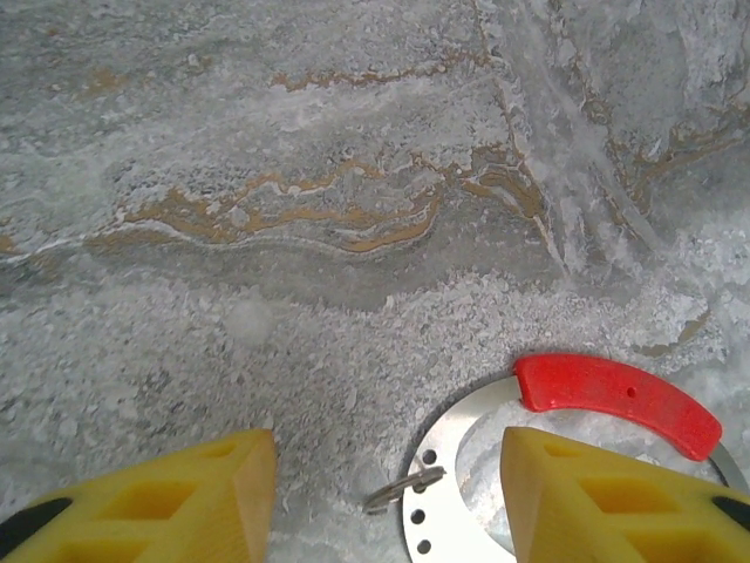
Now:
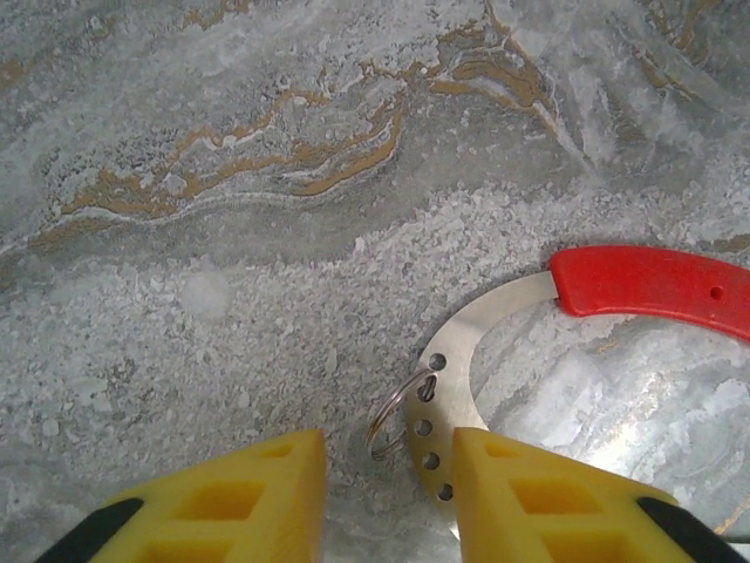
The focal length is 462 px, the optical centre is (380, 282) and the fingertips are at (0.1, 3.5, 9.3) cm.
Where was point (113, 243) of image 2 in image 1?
[169, 258]
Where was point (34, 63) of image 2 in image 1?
[126, 79]
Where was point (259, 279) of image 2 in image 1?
[300, 316]
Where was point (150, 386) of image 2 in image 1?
[180, 399]
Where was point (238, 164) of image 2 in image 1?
[298, 212]
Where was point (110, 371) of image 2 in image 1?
[143, 379]
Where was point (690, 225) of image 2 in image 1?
[628, 331]
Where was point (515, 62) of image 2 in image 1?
[524, 182]
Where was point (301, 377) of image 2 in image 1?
[323, 409]
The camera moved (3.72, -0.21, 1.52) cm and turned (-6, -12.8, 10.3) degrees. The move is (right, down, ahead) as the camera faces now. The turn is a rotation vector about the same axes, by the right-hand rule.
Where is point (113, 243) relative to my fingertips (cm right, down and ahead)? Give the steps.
Same point in image 1: (169, 258)
Lens distortion: small
Corrected for the turn = (169, 258) rotated by (6, 12.8, -10.3) degrees = (278, 240)
Disparity in x = 278 − 113 = 165 px
Pixels from centre = 278 − 380 = -102 px
Depth = (focal length × move right − pixels from centre × move ahead) ÷ disparity = (462 × 3.72 − (-102) × 1.52) ÷ 165 = (1718.64 − (-155.04)) ÷ 165 = 1873.68 ÷ 165 = 11.4 cm
Right of the camera = (x − centre x) × depth ÷ focal length = (113 − 380) × 11.4 ÷ 462 = -6.6 cm
Down from the camera = (y − centre y) × depth ÷ focal length = (243 − 282) × 11.4 ÷ 462 = -1.0 cm
Offset = (right, down, depth) − fingertips = (-6.6, -1.0, 11.4) − (0.1, 3.5, 9.3) = (-6.7, -4.5, 2.1) cm
Would the fingertips close on that exact spot? no
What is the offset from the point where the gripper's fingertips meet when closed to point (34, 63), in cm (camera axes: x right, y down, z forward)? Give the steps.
Same point in image 1: (126, 79)
Lens distortion: small
Corrected for the turn = (126, 79) rotated by (6, 12.8, -10.3) degrees = (206, 80)
Disparity in x = 206 − 34 = 172 px
Pixels from centre = 206 − 380 = -174 px
Depth = (focal length × move right − pixels from centre × move ahead) ÷ disparity = (462 × 3.72 − (-174) × 1.52) ÷ 172 = (1718.64 − (-264.48)) ÷ 172 = 1983.12 ÷ 172 = 11.5 cm
Right of the camera = (x − centre x) × depth ÷ focal length = (34 − 380) × 11.5 ÷ 462 = -8.6 cm
Down from the camera = (y − centre y) × depth ÷ focal length = (63 − 282) × 11.5 ÷ 462 = -5.5 cm
Offset = (right, down, depth) − fingertips = (-8.6, -5.5, 11.5) − (0.1, 3.5, 9.3) = (-8.7, -9.0, 2.2) cm
Would the fingertips close on that exact spot? no
